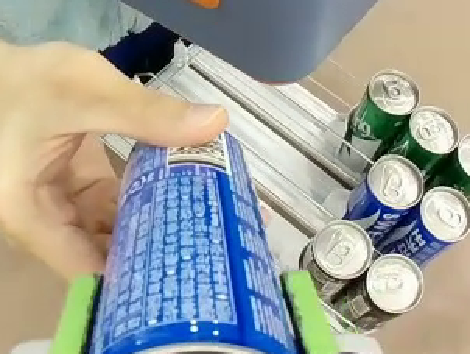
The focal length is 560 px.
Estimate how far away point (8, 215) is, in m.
0.216
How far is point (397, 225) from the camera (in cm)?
49.8
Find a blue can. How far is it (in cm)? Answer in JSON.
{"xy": [391, 187], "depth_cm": 46.4}
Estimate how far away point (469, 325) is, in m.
0.539
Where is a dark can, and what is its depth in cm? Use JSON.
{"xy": [388, 292], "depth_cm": 43.4}
